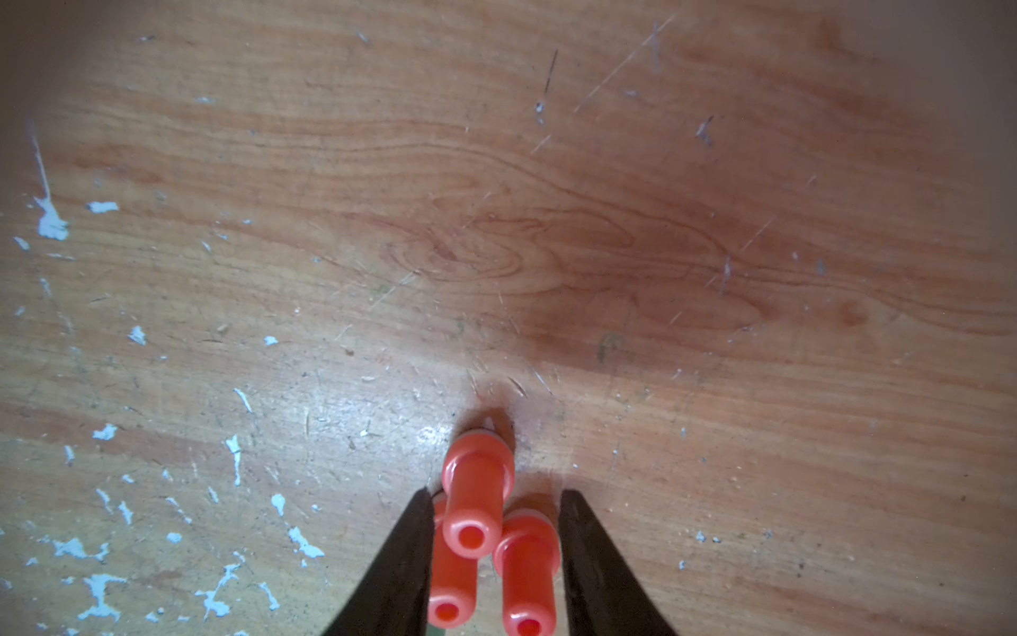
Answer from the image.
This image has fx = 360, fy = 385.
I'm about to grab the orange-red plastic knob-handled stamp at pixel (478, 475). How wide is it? 0.021m
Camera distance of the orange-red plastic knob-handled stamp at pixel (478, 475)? 0.116m
